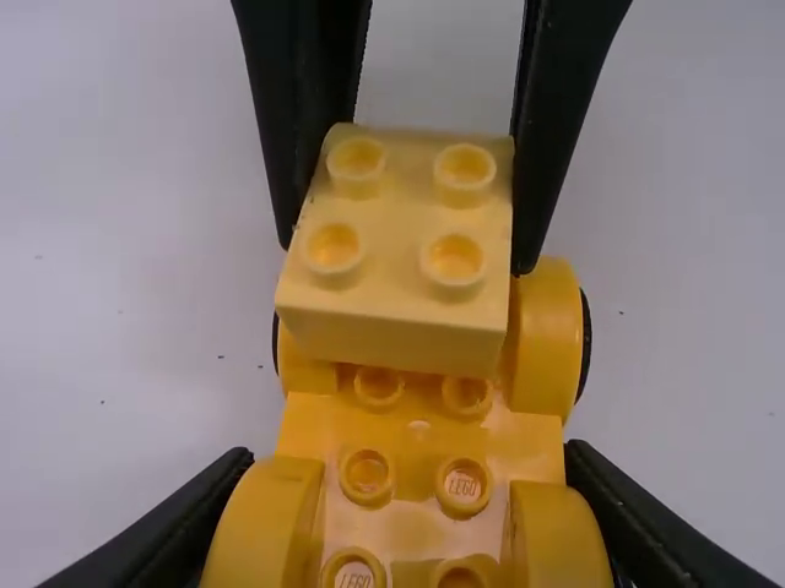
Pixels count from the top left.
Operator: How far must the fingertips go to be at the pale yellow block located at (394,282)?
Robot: 1.8 inches.
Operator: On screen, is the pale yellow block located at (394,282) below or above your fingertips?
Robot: Above.
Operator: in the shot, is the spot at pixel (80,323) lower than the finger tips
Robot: No.
